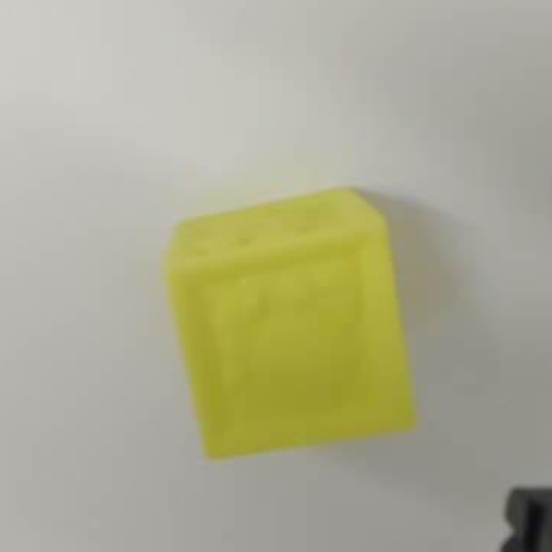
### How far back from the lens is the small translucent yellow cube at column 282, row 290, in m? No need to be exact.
0.19 m

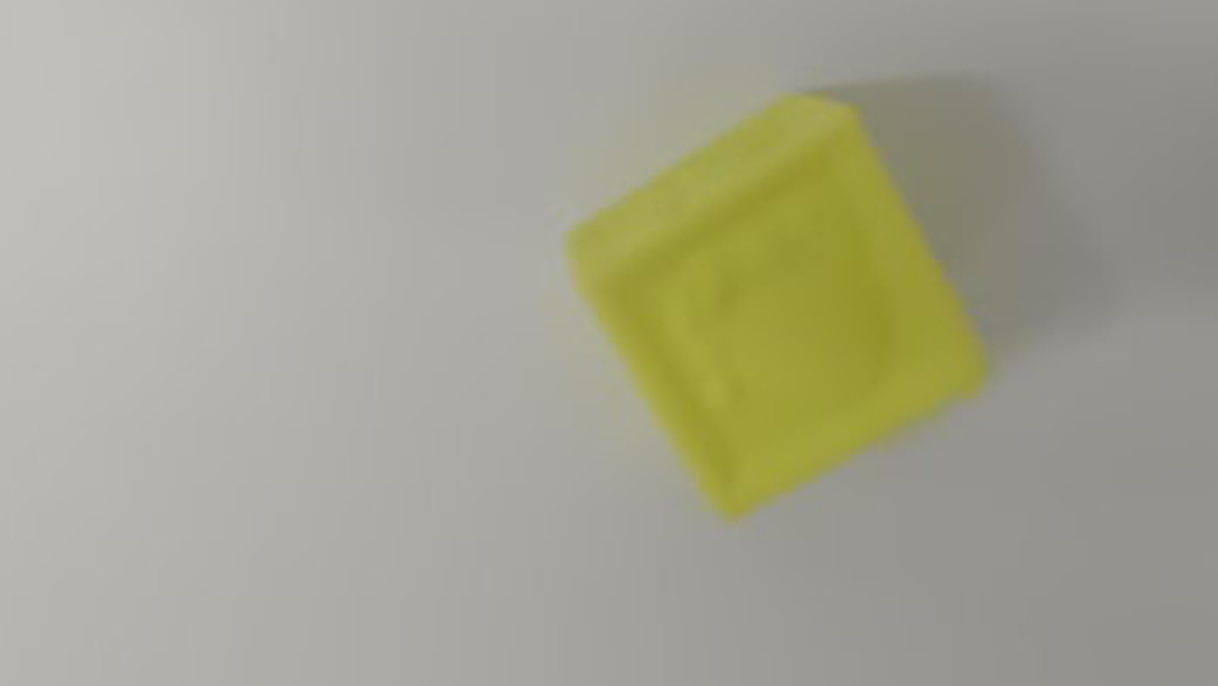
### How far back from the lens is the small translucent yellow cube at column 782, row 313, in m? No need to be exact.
0.32 m

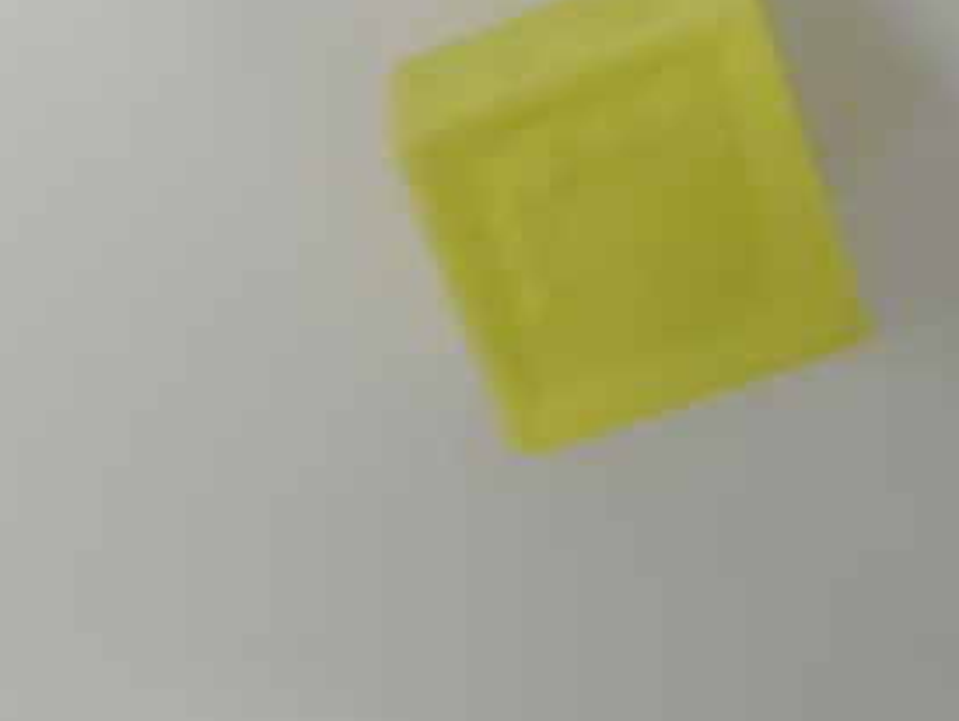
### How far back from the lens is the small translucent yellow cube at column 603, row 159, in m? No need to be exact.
0.25 m

